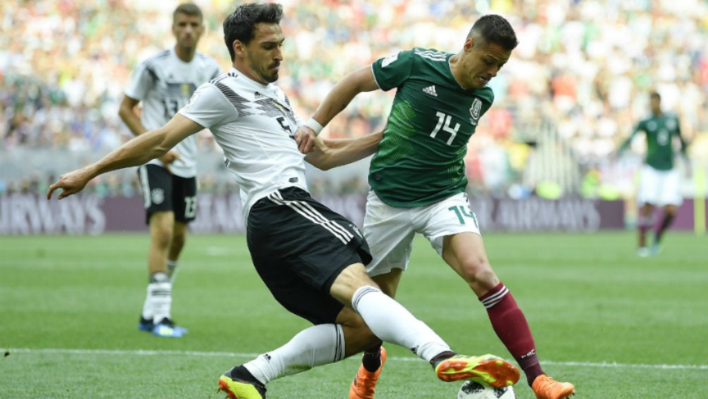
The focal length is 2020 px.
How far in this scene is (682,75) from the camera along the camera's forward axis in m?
61.0

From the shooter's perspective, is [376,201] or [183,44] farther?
[183,44]

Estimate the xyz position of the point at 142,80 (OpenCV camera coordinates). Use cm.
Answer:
(-171, -96, 1631)

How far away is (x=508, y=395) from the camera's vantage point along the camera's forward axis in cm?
862

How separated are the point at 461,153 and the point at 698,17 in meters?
56.1

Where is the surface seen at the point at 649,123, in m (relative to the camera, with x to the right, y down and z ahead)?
(5.32, -1.36, 36.41)

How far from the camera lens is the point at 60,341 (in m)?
15.1

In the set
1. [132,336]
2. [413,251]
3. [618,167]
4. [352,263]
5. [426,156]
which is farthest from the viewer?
[618,167]

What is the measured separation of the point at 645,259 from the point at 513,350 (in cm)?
2247

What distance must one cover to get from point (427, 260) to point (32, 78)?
2352 cm

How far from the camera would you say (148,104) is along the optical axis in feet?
54.8

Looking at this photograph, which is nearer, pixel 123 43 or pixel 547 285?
pixel 547 285

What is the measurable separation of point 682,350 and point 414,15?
168 ft

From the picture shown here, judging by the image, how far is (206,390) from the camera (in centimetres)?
1122

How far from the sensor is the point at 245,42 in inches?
391

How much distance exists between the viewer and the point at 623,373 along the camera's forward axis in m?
12.4

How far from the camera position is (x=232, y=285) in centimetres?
2450

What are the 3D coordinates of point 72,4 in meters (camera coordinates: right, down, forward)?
(-8.53, -5.91, 61.25)

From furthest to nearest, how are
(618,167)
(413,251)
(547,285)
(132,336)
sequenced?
(618,167), (413,251), (547,285), (132,336)

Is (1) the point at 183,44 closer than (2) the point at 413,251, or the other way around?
(1) the point at 183,44

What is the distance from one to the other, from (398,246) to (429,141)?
604 mm

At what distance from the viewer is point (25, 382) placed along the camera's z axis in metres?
11.5

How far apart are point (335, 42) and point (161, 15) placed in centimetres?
549
